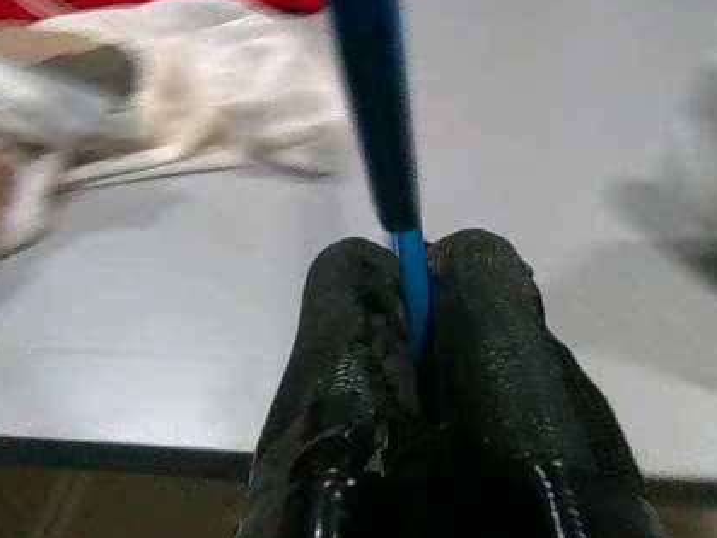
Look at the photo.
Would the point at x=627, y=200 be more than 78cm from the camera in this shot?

no

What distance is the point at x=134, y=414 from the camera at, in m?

0.240m

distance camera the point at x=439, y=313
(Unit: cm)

7.8cm

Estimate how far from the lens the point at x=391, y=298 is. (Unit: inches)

3.1in

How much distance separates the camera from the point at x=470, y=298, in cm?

7.7cm

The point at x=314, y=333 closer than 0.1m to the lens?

yes

